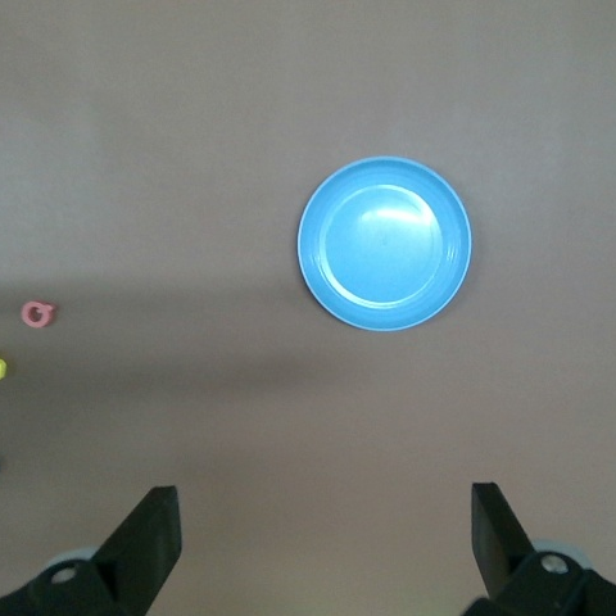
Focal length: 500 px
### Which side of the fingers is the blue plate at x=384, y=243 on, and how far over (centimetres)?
Estimate: 4.4 cm right.

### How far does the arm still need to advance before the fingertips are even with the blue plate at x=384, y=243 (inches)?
That'd be 17.0 in.

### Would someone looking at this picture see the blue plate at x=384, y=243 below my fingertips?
No.

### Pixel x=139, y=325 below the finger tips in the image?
No.

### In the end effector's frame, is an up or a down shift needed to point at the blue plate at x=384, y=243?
Go up.

